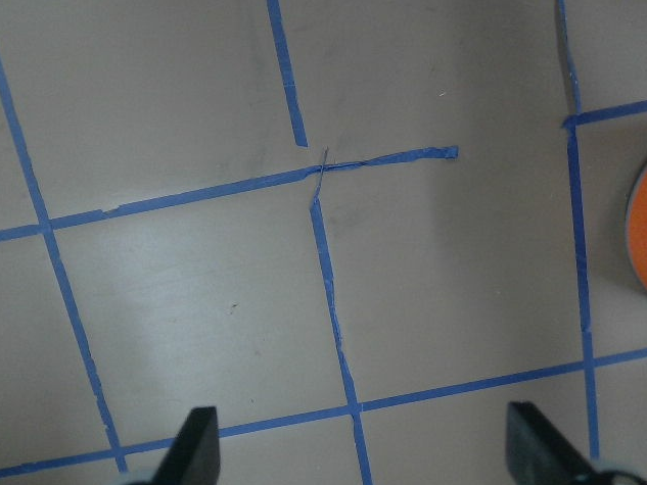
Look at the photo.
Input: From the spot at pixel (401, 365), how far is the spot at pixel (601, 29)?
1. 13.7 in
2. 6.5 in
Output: 1. 13.7 in
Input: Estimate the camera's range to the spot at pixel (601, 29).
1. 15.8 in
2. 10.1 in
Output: 1. 15.8 in
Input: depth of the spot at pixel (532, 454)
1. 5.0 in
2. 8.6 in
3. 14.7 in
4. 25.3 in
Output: 1. 5.0 in
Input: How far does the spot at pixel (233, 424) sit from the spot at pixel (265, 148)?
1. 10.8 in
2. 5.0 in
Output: 1. 10.8 in
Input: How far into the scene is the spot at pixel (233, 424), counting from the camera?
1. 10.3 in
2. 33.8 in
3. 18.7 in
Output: 3. 18.7 in
